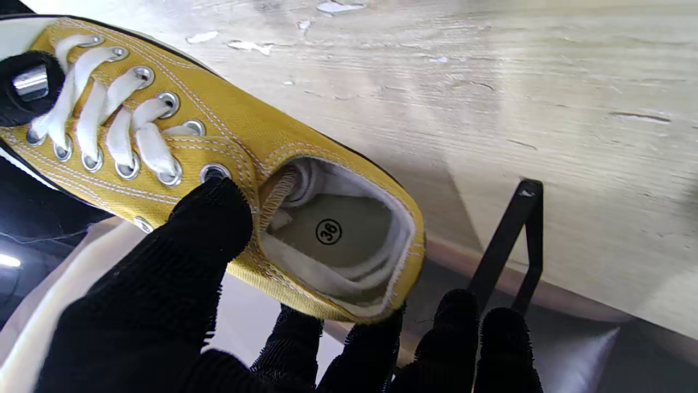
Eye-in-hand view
Say whether the spot at x=513, y=95 is located less than 30 cm from the camera that shot this. Reply YES or NO.
YES.
Find the real distance, not the image one, between the spot at x=265, y=47 and the spot at x=409, y=150. (in centimetres) No need to be exact.
About 16 cm.
Not the pixel distance, the real one: how far is the spot at x=645, y=127 from the spot at x=513, y=95 in centimetres? No need to be exact.
About 6 cm.
am i right that the spot at x=473, y=85 is further from camera than the spot at x=168, y=190
Reply YES or NO.
YES.
Does the gap between the lens and the spot at x=645, y=127 exceed 30 cm? Reply YES or NO.
NO.
Does the camera see the spot at x=556, y=100 from a shorter distance than the spot at x=265, y=47? Reply YES or NO.
YES.
So is the spot at x=409, y=150 further from the camera than 50 cm, would you say? Reply YES or NO.
NO.
